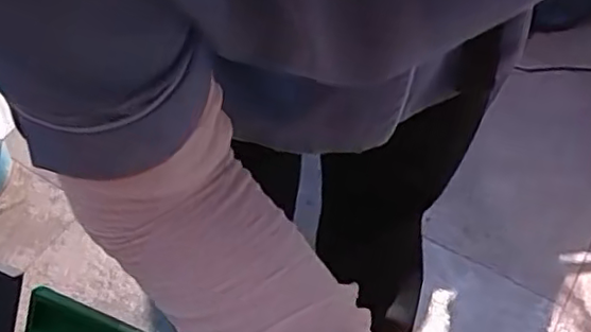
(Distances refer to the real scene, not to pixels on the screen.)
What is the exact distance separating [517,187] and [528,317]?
0.839 ft

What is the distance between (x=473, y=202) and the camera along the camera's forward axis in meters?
1.257

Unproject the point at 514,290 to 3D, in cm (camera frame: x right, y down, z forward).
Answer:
(39.2, 22.3, 122.9)

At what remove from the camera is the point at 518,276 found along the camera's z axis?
1.229m

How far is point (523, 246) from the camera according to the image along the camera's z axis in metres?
1.255

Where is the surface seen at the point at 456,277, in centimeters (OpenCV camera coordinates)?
(29.6, 20.6, 125.3)

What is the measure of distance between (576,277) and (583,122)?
369mm

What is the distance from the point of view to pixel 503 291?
1.232 metres

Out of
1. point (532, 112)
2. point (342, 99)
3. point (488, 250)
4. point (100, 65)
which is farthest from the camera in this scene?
point (532, 112)

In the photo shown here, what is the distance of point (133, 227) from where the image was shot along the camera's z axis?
322 millimetres

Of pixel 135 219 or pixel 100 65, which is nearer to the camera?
pixel 100 65

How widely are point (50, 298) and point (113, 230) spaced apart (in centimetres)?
47.7

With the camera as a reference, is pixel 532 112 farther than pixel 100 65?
Yes

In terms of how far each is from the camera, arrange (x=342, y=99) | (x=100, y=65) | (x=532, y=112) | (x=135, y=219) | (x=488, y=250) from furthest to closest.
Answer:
(x=532, y=112), (x=488, y=250), (x=342, y=99), (x=135, y=219), (x=100, y=65)

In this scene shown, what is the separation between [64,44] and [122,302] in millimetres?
1042

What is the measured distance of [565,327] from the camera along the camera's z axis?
3.970 ft

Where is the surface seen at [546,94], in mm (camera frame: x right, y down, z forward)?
(531, -152, 1444)

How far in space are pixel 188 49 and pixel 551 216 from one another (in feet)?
3.843

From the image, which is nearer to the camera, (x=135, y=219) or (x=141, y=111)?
(x=141, y=111)

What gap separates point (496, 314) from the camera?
1215 millimetres

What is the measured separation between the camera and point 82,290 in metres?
1.226

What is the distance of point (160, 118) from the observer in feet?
0.922

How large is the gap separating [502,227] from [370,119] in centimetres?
79.5
